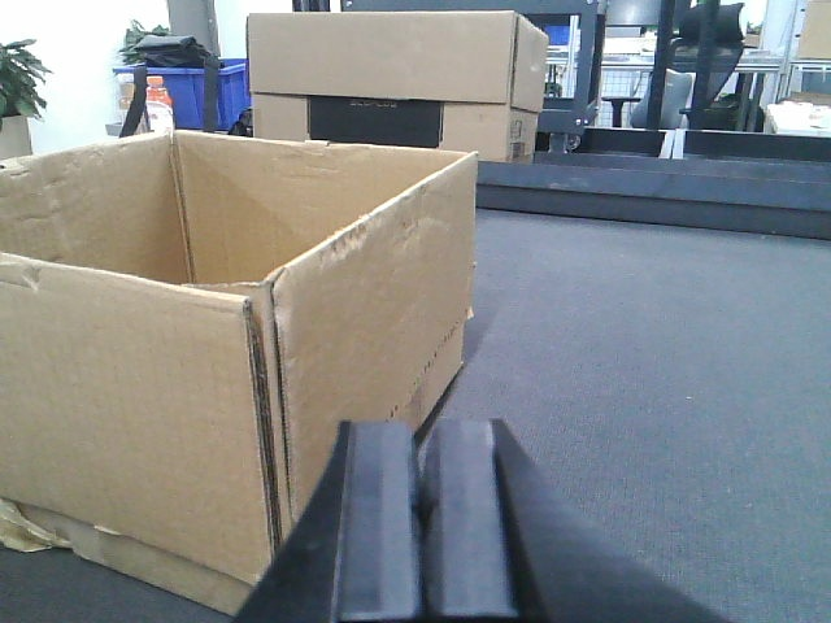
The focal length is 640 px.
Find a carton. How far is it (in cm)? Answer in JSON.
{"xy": [446, 78], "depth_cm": 96.7}
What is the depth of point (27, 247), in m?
0.465
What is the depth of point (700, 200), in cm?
91.8
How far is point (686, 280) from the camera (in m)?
0.759
